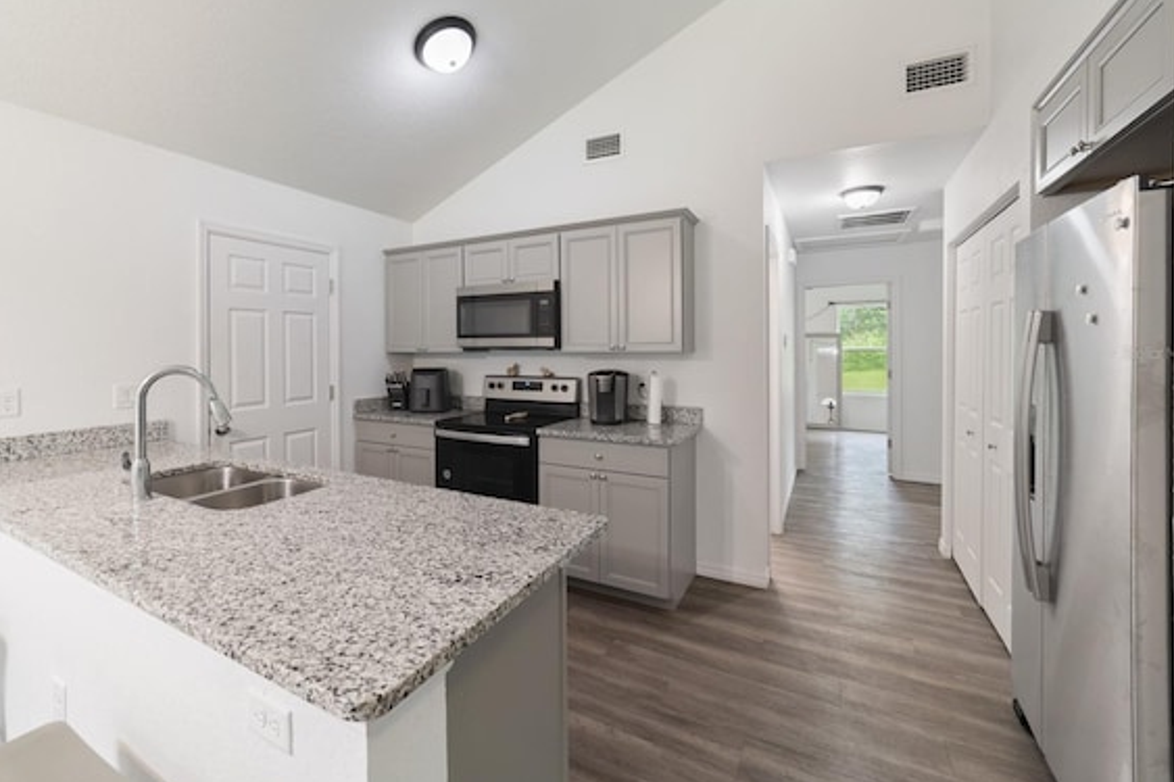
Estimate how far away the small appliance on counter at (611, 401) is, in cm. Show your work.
Edge pixels: (608, 369), (608, 425)
True size ~ 33.6 cm
Size in the image = 425 - 369 = 56 px
Focal length ~ 530 px
Depth = focal length * true size / size in the image = 530 * 33.6 / 56 = 318.0 cm
